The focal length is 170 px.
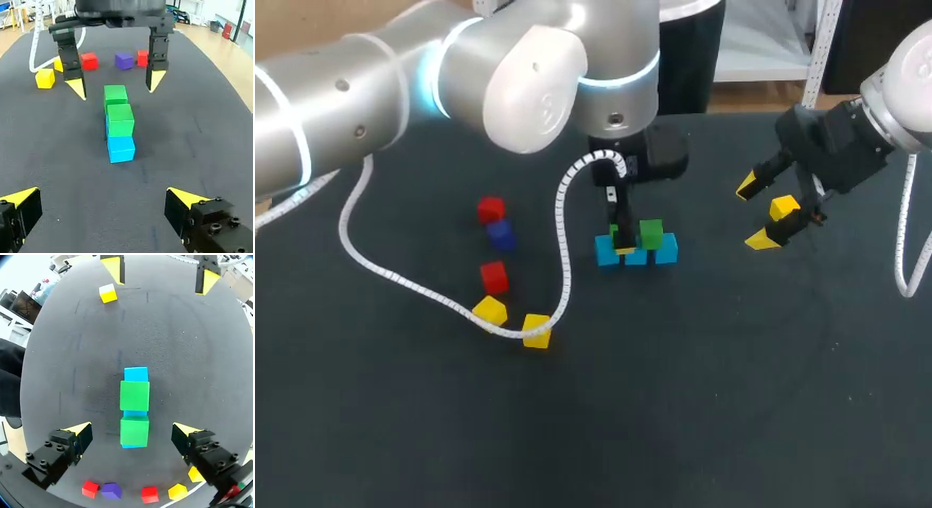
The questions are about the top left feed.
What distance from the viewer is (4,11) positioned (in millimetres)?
2511

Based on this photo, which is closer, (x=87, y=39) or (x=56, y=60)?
(x=56, y=60)

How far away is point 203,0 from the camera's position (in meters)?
3.118

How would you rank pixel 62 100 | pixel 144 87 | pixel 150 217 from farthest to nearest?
pixel 144 87 > pixel 62 100 > pixel 150 217

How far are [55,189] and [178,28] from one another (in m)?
3.829

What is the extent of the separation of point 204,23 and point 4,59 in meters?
4.658

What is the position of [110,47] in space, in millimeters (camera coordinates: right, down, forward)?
(-41, -226, 461)

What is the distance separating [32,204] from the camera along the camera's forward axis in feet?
0.275

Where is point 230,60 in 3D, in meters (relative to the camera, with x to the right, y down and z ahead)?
(1.783, -1.118, 2.396)

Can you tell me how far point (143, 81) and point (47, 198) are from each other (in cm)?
28.6

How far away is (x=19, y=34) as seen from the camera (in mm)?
2623

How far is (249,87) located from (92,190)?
2.542 m

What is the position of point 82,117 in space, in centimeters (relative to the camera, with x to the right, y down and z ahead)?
(-7.2, -1.5, 27.8)

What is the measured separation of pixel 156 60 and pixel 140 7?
0.373ft

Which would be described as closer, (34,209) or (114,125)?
(34,209)

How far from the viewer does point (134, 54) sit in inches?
17.30

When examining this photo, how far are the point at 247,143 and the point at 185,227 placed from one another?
0.282m

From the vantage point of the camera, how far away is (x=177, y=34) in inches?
23.48

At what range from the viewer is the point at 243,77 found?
2.078 m

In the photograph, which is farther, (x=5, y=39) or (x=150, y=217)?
(x=5, y=39)

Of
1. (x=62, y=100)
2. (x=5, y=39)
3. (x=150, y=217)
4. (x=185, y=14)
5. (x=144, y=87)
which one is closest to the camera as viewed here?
(x=150, y=217)

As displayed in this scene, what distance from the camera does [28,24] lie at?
291.2 centimetres

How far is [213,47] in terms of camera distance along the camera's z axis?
2642 mm
